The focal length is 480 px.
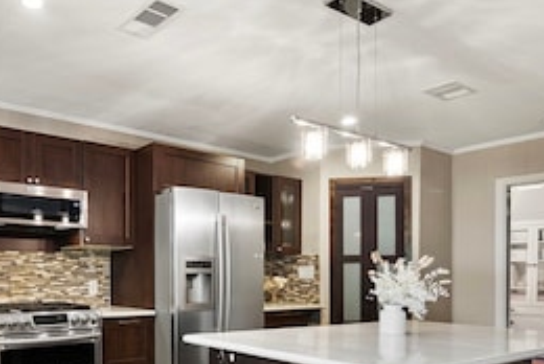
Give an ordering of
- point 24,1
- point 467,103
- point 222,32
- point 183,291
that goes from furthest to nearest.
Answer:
point 467,103
point 183,291
point 222,32
point 24,1

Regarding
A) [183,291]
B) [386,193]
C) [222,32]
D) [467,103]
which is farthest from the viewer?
[386,193]

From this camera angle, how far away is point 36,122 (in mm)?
3703

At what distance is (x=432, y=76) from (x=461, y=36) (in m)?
0.58

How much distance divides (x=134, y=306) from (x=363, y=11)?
2.49m

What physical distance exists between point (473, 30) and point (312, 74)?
87 centimetres

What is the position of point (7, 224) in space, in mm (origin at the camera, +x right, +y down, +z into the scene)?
(-1850, 270, 3030)

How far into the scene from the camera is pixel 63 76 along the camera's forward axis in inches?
124

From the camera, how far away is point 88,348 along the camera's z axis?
3.00 metres

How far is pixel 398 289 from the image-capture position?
235 cm

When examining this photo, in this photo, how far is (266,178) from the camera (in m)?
5.34

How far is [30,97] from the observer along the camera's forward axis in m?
3.45

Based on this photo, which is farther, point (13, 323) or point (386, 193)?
point (386, 193)

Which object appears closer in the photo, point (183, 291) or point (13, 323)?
point (13, 323)

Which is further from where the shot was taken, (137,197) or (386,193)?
(386,193)

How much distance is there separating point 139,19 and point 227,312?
2.28 m

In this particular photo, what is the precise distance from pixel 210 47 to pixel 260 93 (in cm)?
87

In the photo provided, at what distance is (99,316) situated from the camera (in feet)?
10.2

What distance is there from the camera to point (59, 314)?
2.84 meters

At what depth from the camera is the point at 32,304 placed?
311 cm

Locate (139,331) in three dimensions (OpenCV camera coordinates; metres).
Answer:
(-1.00, 1.13, 3.44)

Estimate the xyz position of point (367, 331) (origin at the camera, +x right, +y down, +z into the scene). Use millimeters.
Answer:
(442, 782, 2638)

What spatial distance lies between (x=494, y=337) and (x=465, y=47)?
175 cm
